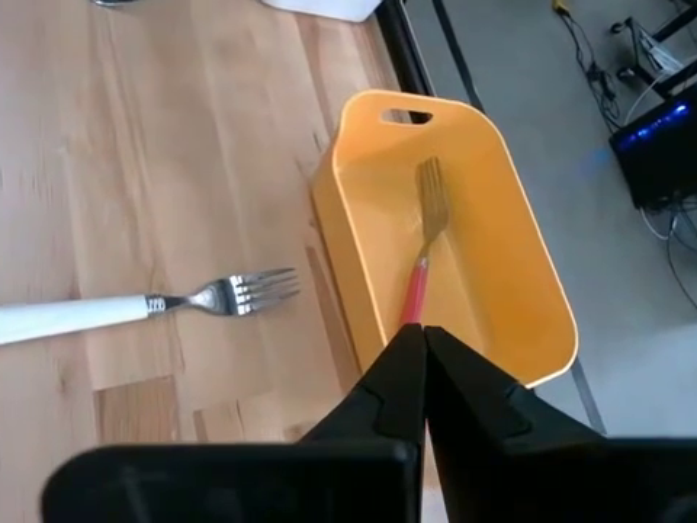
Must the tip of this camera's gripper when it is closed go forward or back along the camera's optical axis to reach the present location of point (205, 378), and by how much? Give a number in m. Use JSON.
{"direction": "forward", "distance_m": 0.157}

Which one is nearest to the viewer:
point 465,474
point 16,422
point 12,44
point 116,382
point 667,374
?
point 465,474

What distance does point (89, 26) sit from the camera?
30.8cm

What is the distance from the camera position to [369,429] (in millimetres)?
61

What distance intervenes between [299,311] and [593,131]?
2726 millimetres

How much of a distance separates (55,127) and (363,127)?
18.3 centimetres

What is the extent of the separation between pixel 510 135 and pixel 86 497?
2.27m

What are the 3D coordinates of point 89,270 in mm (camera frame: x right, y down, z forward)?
(-136, 5, 257)

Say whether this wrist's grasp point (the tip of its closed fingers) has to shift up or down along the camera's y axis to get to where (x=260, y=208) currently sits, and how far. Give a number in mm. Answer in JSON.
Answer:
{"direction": "up", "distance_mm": 54}

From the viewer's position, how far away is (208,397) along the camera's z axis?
0.861 ft

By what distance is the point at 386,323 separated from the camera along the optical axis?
1.086ft

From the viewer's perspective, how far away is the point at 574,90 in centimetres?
259.1

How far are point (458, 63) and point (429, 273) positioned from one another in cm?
200.0

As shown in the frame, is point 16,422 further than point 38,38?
No

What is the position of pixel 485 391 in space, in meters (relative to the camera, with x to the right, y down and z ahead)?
(0.021, 0.020, 0.070)

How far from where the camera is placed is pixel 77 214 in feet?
0.87

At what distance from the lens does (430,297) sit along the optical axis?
0.36m

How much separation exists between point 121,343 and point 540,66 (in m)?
2.76

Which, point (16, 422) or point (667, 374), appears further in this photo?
point (667, 374)

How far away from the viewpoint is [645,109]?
111.47 inches

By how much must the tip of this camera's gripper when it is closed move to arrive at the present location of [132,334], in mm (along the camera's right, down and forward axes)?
(-132, 20, 148)

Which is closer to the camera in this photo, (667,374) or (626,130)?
(667,374)

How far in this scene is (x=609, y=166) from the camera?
8.148 ft

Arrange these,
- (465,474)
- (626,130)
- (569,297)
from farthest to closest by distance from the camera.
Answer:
(626,130) > (569,297) > (465,474)

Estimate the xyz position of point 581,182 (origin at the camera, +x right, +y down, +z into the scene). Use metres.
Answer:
(1.165, -0.395, 2.266)

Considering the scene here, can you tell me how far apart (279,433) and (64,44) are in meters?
0.27

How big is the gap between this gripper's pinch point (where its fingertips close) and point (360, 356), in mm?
205
